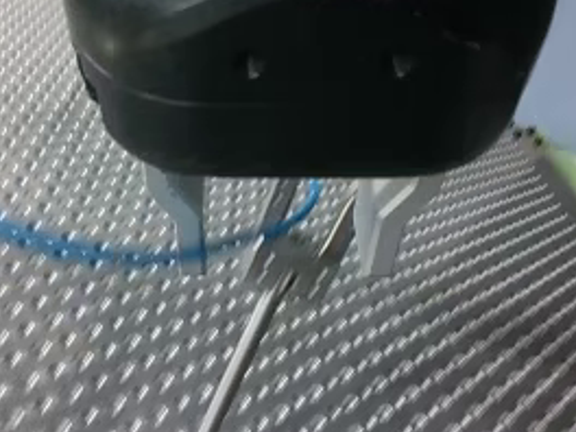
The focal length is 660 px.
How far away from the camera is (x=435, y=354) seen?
16.52 inches

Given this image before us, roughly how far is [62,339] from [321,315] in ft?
0.525

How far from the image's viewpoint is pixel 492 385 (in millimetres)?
417

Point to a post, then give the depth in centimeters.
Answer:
(238,361), 25.3 centimeters

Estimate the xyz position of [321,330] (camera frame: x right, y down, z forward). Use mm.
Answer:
(20, 68, 398)

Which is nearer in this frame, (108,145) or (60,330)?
(60,330)

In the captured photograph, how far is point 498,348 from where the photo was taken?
0.453m

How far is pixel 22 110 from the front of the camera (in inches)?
18.77

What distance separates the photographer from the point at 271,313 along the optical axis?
0.242m

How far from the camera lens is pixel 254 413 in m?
0.324

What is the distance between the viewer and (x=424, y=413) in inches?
14.60

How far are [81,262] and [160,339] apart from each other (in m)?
0.067

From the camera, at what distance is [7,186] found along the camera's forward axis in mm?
395

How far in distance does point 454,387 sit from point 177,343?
0.556ft

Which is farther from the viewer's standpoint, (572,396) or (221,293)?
(572,396)

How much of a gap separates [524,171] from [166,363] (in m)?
0.563

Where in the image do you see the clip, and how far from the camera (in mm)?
[300,260], 221 mm

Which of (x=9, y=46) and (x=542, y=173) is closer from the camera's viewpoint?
(x=9, y=46)

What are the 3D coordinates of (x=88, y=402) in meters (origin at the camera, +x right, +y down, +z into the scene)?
(-0.089, 0.083, 0.291)
